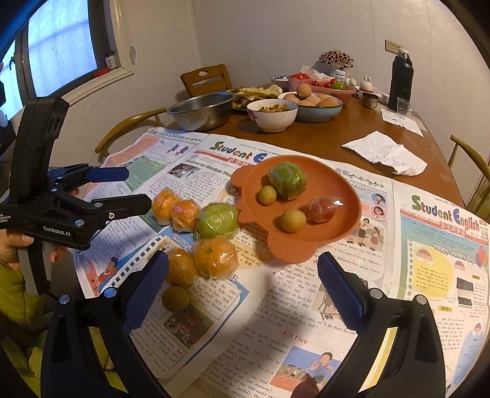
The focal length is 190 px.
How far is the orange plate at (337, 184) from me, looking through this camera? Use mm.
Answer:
226 millimeters
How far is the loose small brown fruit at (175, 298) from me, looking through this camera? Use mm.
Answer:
141 millimeters
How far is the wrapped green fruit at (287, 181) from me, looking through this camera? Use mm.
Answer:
214 millimeters
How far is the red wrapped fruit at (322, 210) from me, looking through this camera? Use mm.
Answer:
186 millimeters
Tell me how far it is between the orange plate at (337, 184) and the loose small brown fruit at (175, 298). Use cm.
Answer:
23 centimeters
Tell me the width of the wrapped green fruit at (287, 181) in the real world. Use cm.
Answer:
4 centimeters
